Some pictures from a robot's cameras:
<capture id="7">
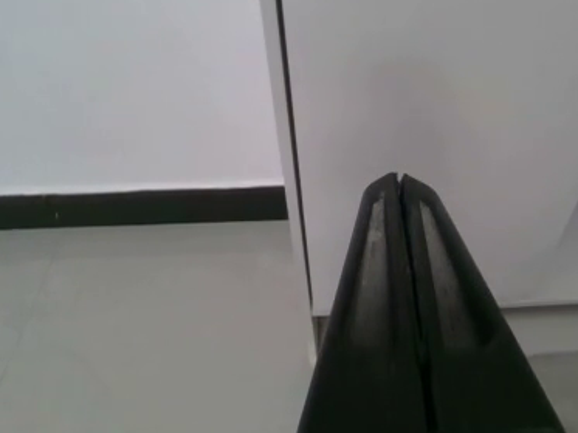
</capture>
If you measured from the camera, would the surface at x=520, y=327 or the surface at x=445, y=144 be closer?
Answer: surface at x=445, y=144
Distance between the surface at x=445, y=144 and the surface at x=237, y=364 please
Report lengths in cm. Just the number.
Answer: 34.8
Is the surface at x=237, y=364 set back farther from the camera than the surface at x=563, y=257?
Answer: Yes
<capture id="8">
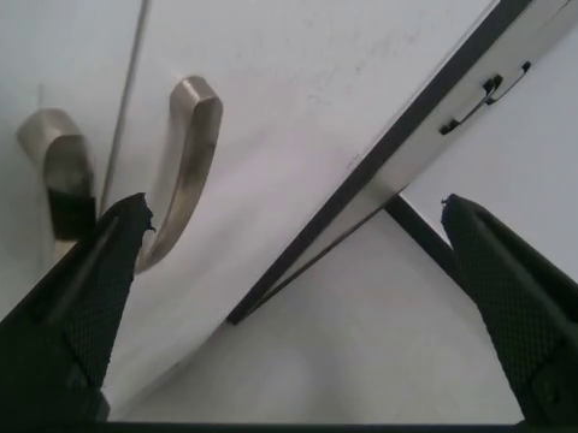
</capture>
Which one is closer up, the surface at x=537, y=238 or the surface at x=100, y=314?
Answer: surface at x=100, y=314
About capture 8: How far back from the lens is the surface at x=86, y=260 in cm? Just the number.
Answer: 9.0
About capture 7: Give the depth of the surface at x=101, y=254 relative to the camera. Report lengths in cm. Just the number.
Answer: 63.3
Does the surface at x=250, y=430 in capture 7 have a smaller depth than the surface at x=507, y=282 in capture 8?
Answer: No
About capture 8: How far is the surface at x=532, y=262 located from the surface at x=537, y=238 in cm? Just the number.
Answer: 111.9
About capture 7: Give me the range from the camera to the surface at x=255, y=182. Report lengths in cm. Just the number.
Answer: 59.8
